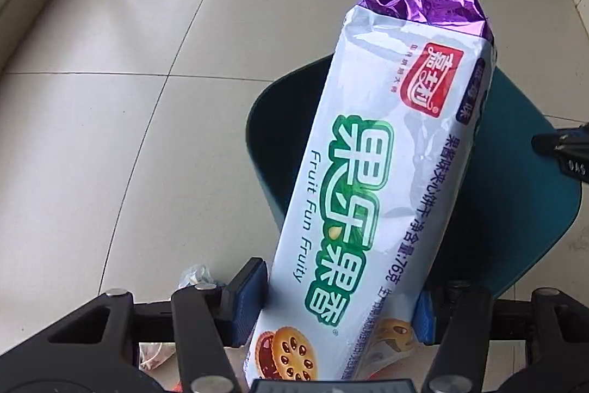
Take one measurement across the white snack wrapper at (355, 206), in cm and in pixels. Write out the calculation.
Physical span ≈ 4.7 cm
Edge pixels: (294, 189), (444, 232)
Apparent span = √((444 − 294)² + (232 − 189)²) = 156 px
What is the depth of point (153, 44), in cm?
72.1
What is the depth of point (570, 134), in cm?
27.4
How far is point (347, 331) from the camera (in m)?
0.11
